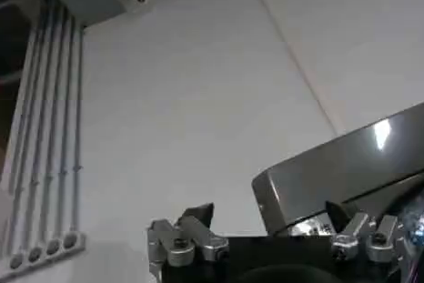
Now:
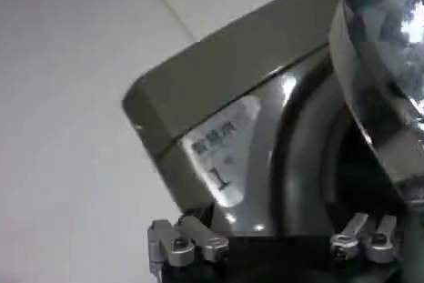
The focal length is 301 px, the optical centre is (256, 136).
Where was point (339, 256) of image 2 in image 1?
on the gripper
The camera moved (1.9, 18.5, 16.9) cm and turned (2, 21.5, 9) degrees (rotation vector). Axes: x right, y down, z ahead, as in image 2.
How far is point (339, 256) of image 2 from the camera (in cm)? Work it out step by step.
In image 1: it moves with the camera, so can't triangulate
Depth: about 26.8 cm
